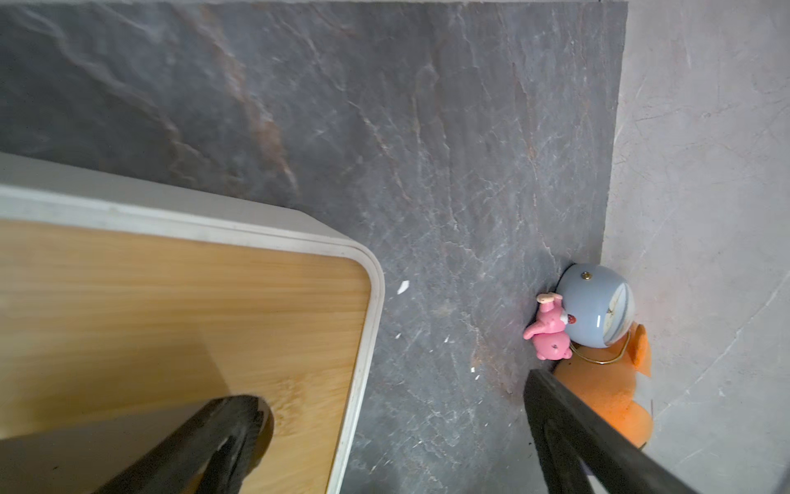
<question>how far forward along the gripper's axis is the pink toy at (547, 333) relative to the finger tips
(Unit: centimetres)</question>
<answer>Approximately 15.6 centimetres.</answer>
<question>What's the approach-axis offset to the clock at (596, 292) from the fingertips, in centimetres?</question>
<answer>It's 17.4 centimetres.</answer>
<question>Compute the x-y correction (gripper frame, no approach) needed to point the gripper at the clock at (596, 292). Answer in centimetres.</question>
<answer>The sideways and vertical offset from the gripper's axis to the clock at (596, 292) is 21.5 centimetres to the right and 9.4 centimetres down.</answer>
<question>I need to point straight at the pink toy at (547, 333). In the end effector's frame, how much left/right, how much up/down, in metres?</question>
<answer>The gripper should go 0.163 metres to the right and 0.131 metres down.</answer>
